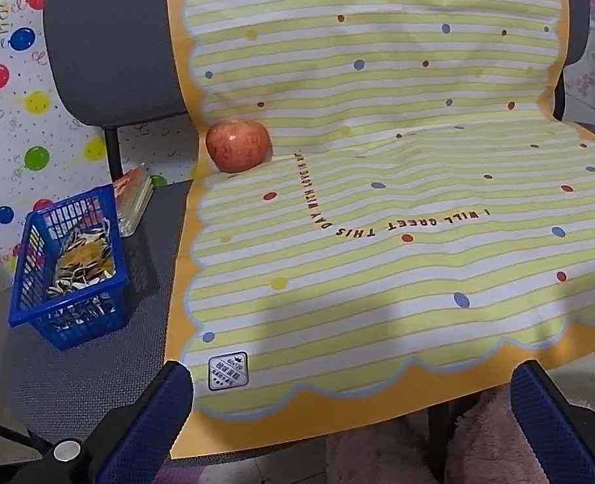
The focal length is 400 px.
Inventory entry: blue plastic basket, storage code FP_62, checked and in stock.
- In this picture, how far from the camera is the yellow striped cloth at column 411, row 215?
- Roughly 35.7 cm from the viewpoint.
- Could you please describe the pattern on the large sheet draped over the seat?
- It has yellow and white stripes with scattered coloured dots and an orange border.
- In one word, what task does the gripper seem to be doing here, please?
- Picking
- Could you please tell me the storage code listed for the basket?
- The code is FP_62.
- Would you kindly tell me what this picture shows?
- A gripper's view of a striped sheet draped over dark chairs, with a red apple on it and a blue plastic basket of small items to the left.
